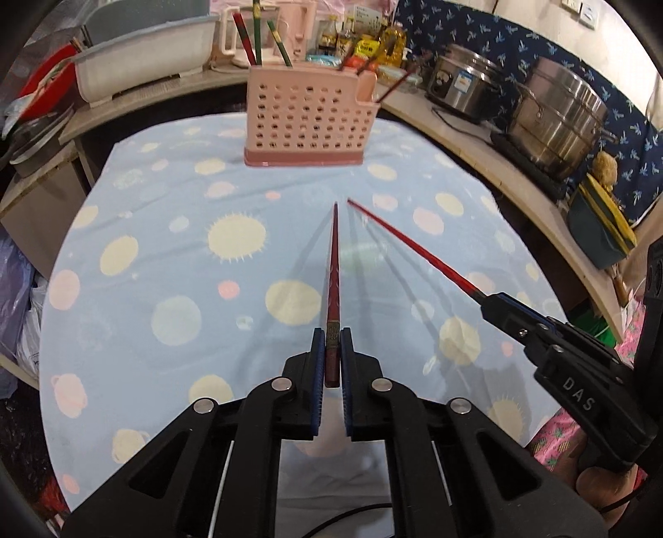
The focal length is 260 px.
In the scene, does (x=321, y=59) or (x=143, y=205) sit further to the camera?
(x=321, y=59)

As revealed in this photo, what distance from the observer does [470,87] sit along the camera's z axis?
59.5 centimetres

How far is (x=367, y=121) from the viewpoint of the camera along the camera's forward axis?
329 millimetres

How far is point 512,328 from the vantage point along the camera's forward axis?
12.5 centimetres

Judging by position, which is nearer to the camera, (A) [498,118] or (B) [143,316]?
(B) [143,316]

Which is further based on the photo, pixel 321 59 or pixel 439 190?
pixel 321 59

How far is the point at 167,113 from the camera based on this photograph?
0.460 metres

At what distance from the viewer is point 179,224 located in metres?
0.242

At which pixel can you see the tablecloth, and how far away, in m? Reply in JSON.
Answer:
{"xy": [137, 290], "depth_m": 0.187}

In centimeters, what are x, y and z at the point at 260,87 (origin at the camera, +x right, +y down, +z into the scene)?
(-8.7, -22.0, 24.2)

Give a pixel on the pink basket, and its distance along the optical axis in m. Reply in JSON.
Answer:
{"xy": [309, 120], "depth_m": 0.295}

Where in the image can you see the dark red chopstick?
(332, 265)

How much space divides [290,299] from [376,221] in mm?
148

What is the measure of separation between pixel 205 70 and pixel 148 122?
0.753 feet

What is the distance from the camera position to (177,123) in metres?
0.392

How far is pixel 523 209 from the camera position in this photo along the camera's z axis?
0.416 meters

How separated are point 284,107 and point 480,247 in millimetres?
325

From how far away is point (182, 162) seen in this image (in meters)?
0.311

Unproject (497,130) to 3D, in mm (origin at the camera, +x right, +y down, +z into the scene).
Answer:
(717, -600, 810)

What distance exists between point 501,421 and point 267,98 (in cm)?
44.2
